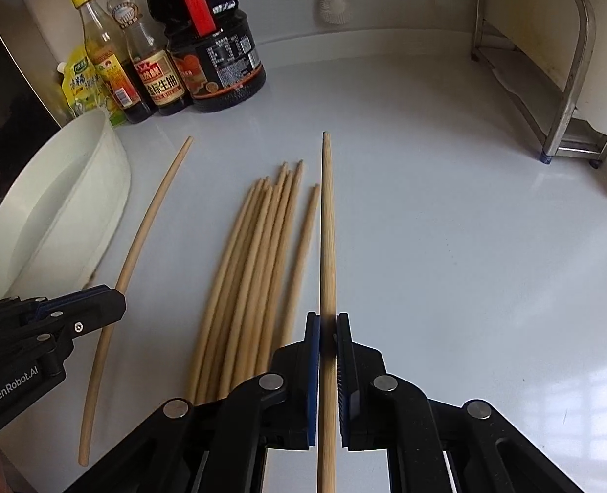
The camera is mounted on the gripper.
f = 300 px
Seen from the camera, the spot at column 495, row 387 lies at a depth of 13 centimetres.
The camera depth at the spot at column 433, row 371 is 15 centimetres.
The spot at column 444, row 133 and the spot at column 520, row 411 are 23 centimetres apart.
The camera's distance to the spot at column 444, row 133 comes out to 24 centimetres.
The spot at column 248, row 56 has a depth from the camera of 30 centimetres.
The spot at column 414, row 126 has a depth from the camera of 25 centimetres.
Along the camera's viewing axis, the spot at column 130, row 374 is 19 centimetres out.
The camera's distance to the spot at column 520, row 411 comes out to 12 centimetres.
